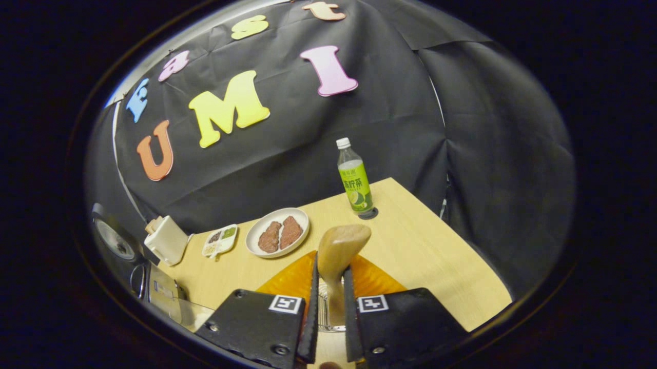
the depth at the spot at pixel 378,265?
The depth is 25.8 cm.
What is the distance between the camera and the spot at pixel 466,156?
53.4 cm or so.
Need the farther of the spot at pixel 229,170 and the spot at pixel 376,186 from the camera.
The spot at pixel 229,170 sits farther back.
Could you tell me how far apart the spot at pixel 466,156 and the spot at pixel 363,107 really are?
Close to 52.0 cm.
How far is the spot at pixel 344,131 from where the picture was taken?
Somewhere near 59.4 cm.
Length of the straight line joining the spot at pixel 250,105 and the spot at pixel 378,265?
About 71.0 cm apart.
